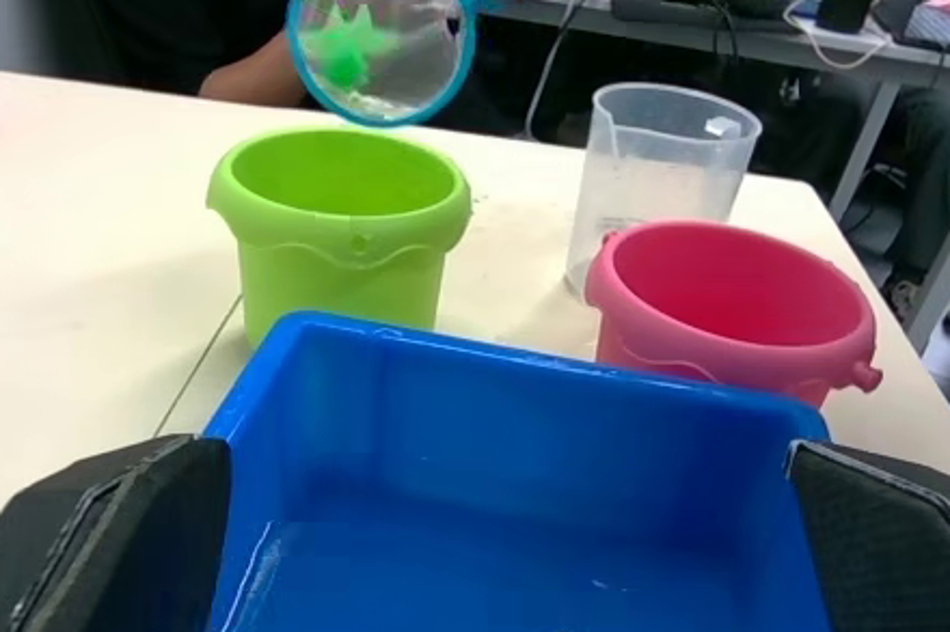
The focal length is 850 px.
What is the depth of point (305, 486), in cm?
30.4
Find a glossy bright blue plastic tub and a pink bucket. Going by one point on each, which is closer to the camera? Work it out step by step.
Glossy bright blue plastic tub: pixel (452, 505), depth ≈ 31.3 cm
Pink bucket: pixel (726, 305), depth ≈ 40.1 cm
Comparison: 31.3 < 40.1
Closer to the camera: glossy bright blue plastic tub
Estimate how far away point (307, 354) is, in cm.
28.4
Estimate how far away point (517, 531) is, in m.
0.31
